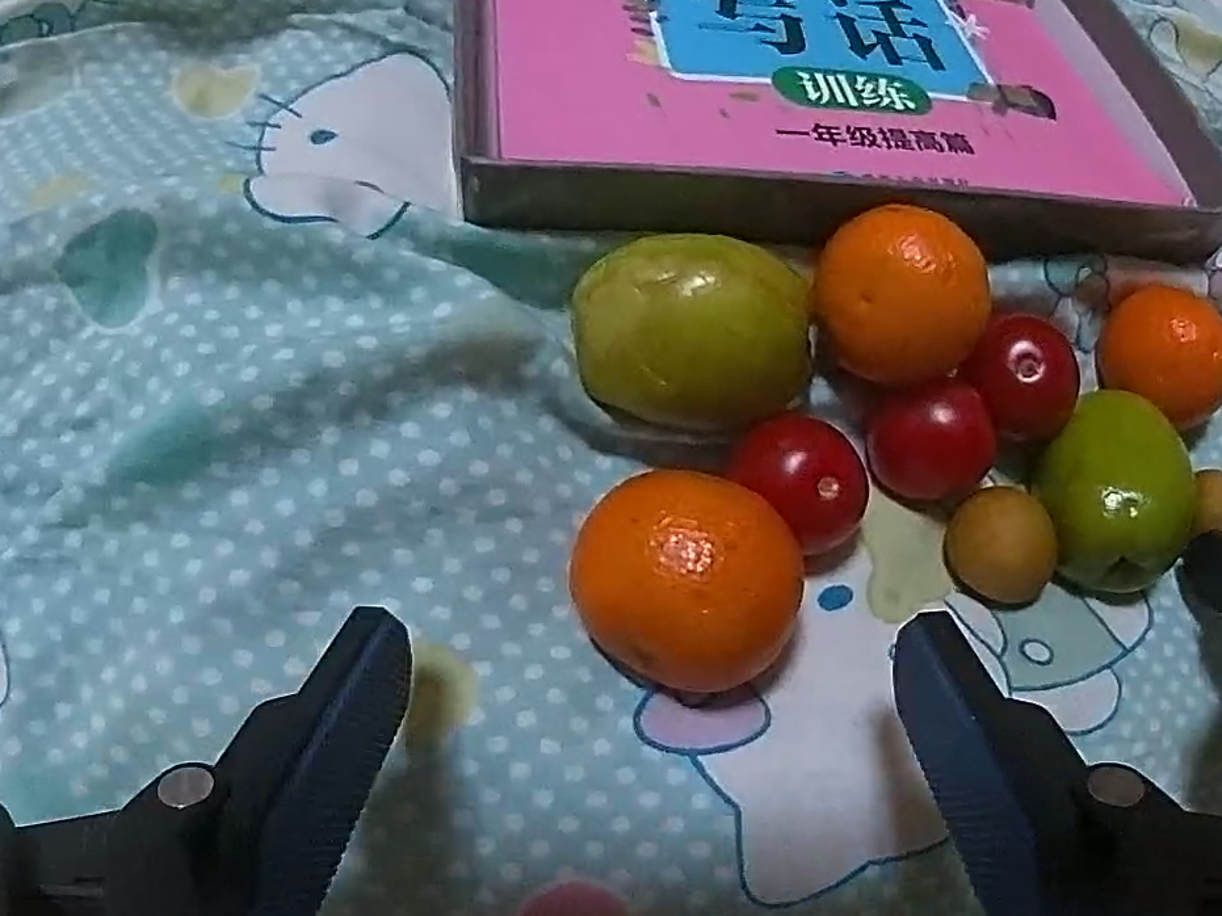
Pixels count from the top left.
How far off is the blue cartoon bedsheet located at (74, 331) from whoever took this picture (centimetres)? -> 14.1 cm
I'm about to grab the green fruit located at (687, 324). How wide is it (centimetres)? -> 4.5 cm
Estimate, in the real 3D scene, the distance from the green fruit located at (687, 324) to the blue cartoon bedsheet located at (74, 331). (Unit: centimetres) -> 13.2 cm
